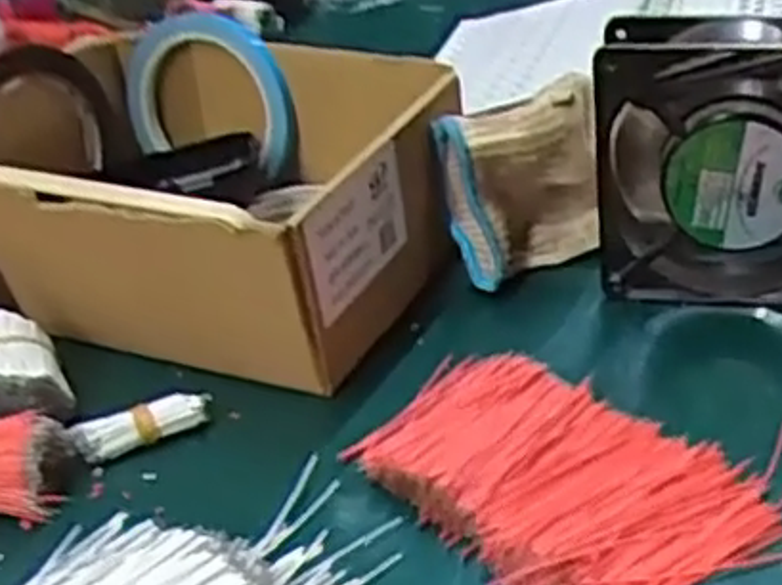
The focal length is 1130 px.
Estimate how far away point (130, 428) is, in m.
0.45
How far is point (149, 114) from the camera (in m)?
0.58
